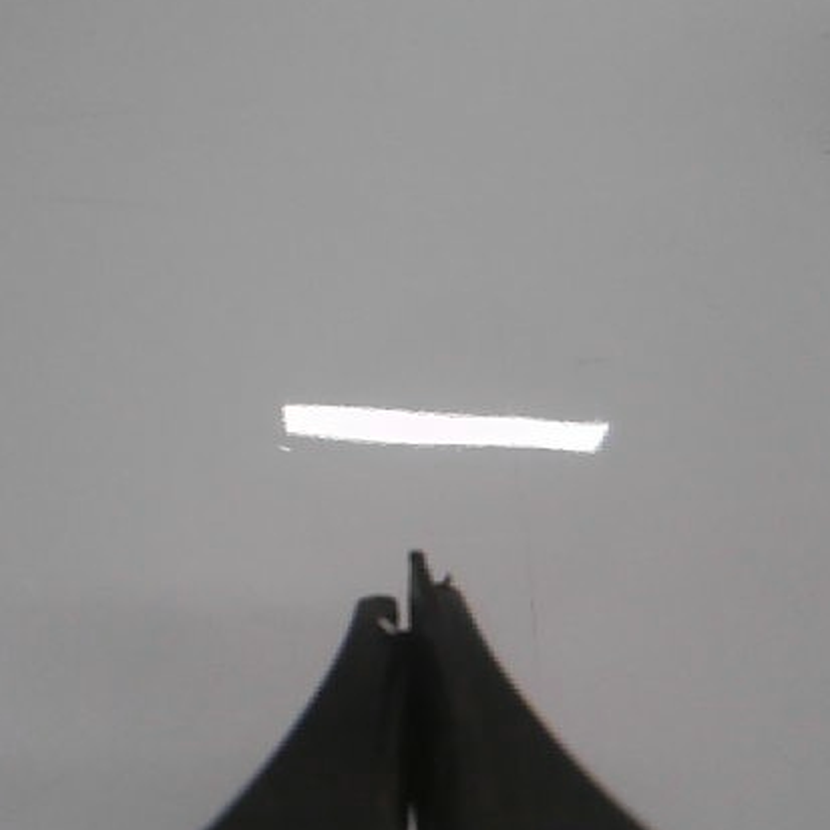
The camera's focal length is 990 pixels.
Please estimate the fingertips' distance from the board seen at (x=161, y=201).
29.6 centimeters.

